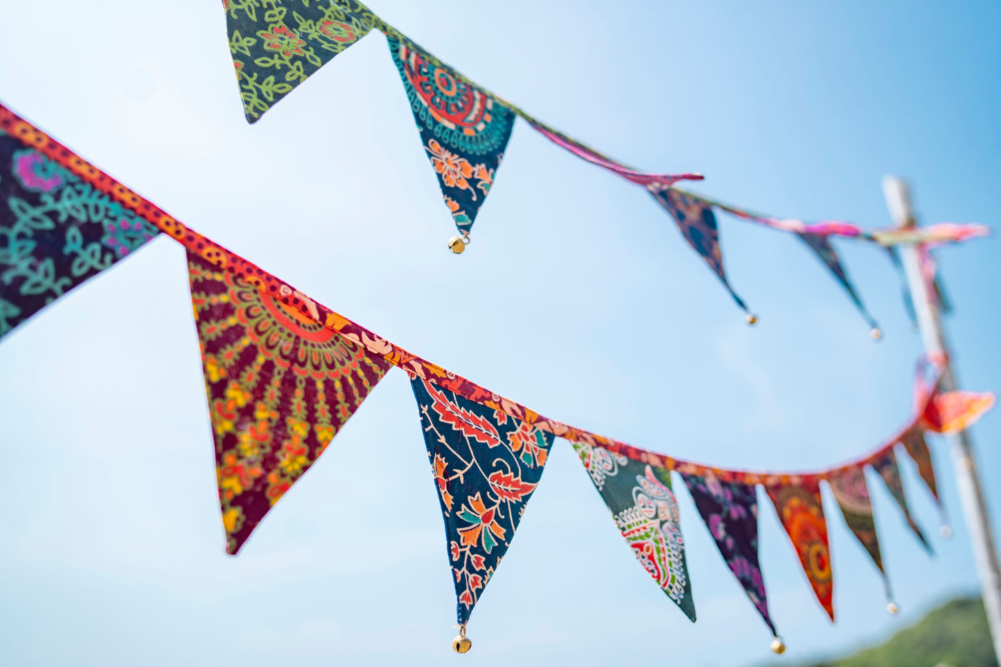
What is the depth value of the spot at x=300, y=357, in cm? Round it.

55 cm

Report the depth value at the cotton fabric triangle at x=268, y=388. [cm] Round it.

53 cm

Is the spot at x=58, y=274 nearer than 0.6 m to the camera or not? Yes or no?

yes

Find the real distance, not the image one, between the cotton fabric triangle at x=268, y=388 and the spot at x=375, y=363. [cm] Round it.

10 cm

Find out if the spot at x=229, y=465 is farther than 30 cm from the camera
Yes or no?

yes

